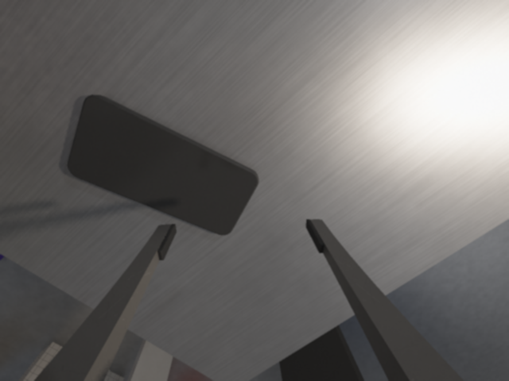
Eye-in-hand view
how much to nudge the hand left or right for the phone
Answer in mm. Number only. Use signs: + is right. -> -66
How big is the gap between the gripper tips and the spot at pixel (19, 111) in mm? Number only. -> 189
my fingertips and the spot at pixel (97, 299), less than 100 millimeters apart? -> no
